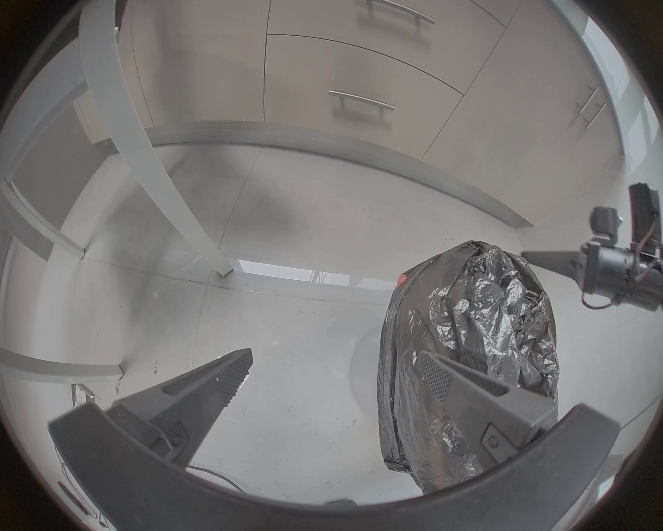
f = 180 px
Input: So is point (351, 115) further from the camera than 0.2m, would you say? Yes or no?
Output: Yes
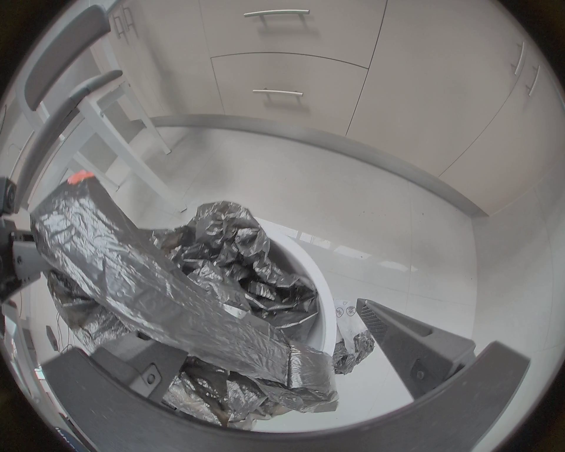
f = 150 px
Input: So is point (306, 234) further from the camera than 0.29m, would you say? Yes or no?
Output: Yes
